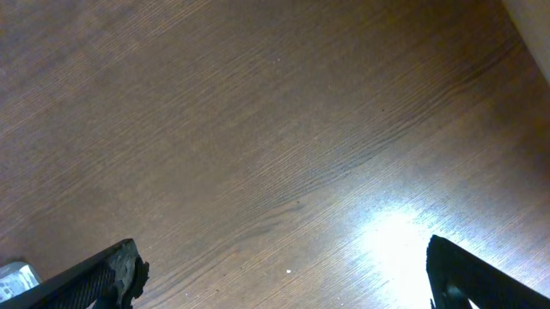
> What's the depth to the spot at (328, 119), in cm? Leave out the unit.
35.4
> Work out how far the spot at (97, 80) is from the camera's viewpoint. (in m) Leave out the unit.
0.330
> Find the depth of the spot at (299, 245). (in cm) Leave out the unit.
35.6
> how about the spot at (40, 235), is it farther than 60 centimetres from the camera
No
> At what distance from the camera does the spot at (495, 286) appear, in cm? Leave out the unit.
6.6
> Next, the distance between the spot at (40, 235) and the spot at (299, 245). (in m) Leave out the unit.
0.312
